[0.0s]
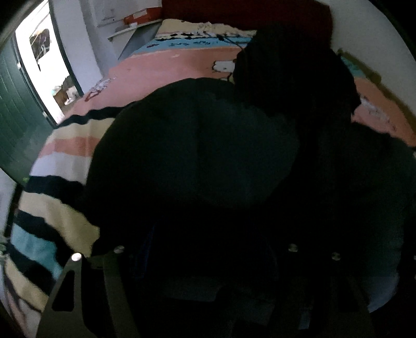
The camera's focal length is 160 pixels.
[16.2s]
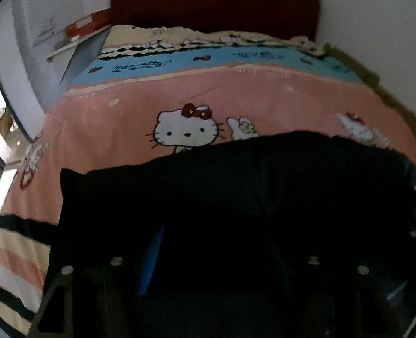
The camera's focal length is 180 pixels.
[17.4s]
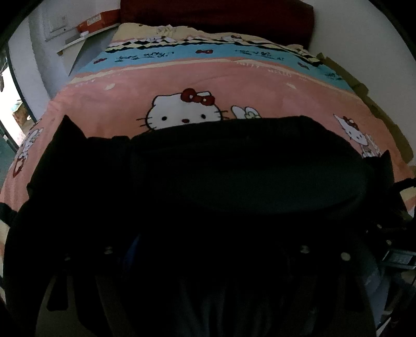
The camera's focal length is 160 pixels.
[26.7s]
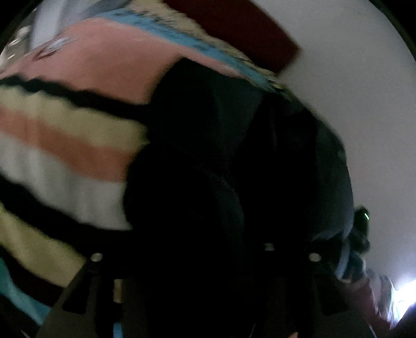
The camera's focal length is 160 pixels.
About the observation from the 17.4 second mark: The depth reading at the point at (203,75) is 374 mm.
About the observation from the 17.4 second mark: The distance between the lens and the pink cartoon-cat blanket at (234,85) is 354 mm.
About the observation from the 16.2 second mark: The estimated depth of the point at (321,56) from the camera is 800 mm.
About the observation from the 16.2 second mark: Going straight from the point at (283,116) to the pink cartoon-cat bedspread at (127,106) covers 409 mm.
